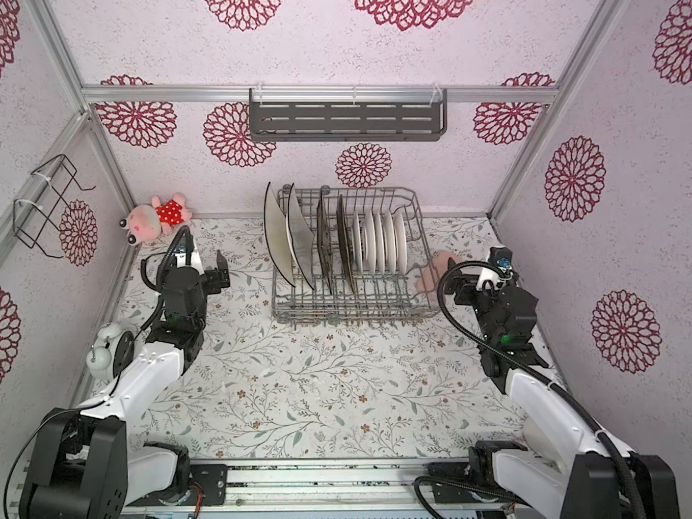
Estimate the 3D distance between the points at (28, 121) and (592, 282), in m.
1.292
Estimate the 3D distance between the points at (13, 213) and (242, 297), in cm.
54.1
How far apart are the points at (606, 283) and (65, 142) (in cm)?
126.6
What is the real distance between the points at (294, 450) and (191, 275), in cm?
44.1
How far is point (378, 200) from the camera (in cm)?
122.7
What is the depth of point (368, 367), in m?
0.912
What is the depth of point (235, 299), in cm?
104.2
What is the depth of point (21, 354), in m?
0.769
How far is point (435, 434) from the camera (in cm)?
81.8
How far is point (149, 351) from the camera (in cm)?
58.5
